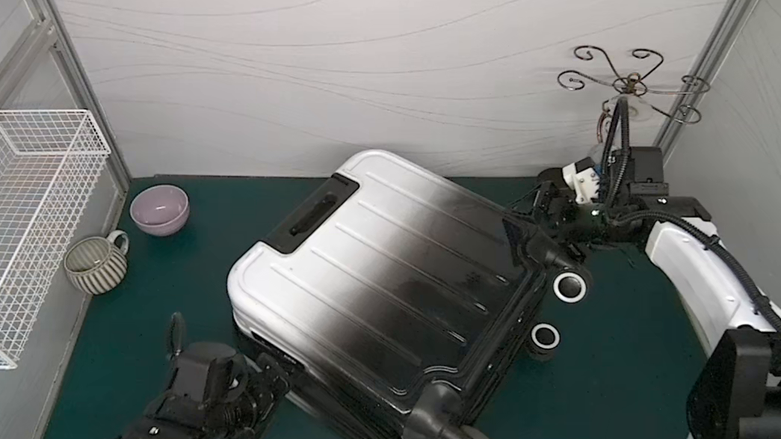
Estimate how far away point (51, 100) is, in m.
0.990
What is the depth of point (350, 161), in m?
0.956
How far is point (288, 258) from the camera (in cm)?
82.3
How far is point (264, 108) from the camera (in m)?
1.095
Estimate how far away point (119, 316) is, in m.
1.039
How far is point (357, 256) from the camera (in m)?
0.838
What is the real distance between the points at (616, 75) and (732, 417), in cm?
67.6
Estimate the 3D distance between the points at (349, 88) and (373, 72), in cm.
6.1
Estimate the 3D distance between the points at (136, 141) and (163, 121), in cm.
7.5
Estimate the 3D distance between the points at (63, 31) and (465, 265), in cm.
81.0
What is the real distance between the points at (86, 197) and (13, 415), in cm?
39.6
